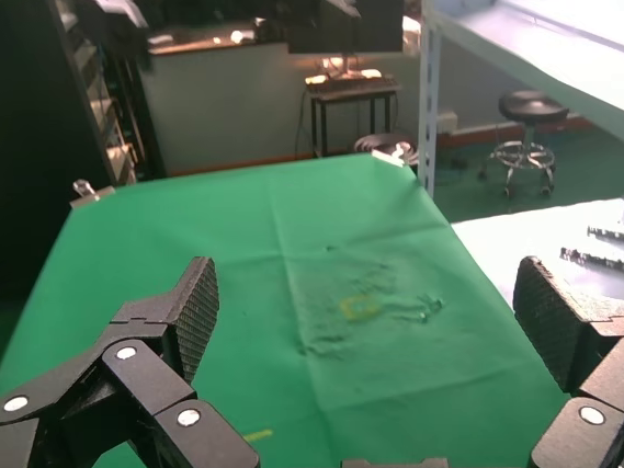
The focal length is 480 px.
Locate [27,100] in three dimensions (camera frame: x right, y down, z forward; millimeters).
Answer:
(-911, -430, 1596)

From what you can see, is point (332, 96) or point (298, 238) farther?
point (332, 96)

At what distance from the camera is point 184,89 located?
2.482 meters

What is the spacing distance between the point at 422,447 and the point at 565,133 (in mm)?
3135

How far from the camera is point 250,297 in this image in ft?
2.058

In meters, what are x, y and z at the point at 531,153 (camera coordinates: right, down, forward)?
(1.172, -0.427, 2.487)

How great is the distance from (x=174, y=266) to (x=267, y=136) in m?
2.071

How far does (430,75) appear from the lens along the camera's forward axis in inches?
29.06

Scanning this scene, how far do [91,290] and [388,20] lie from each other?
2099 mm

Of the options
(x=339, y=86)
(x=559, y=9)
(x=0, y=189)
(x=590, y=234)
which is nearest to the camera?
(x=559, y=9)

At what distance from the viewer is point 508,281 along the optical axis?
0.751 metres

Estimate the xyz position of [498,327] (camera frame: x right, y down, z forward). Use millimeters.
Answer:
(218, 109, 542)

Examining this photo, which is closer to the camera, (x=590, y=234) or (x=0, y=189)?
(x=590, y=234)

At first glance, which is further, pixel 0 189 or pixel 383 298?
pixel 0 189

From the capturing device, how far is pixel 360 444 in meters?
0.442

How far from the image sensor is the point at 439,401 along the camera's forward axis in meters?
0.470

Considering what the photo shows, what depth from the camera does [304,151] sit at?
276.0 centimetres

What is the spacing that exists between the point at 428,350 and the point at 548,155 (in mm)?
2323

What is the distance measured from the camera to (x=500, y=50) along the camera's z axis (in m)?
0.504

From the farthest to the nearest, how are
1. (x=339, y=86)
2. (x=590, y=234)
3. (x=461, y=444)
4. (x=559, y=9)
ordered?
(x=339, y=86)
(x=590, y=234)
(x=559, y=9)
(x=461, y=444)

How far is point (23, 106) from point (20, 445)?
1.819 metres

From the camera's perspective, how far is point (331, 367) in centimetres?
52.0

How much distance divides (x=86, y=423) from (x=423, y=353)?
471 millimetres
